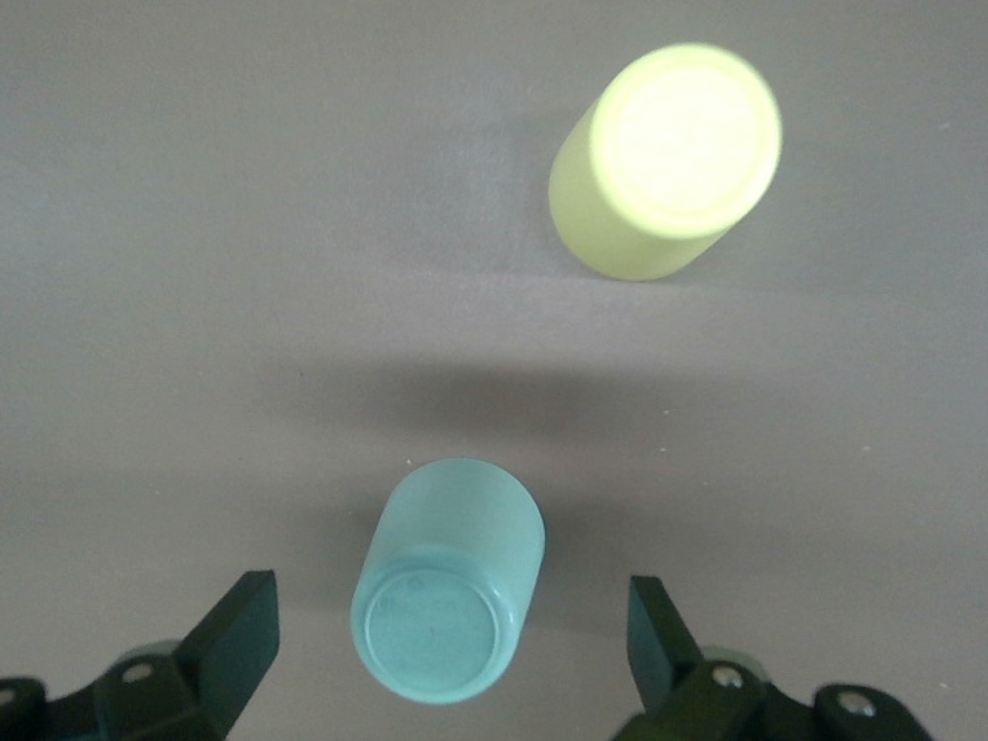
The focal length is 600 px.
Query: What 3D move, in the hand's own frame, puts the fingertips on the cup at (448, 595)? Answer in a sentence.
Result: To touch the cup at (448, 595), the robot must shift its gripper 0.2 inches to the left, 0.5 inches down and 1.0 inches forward.
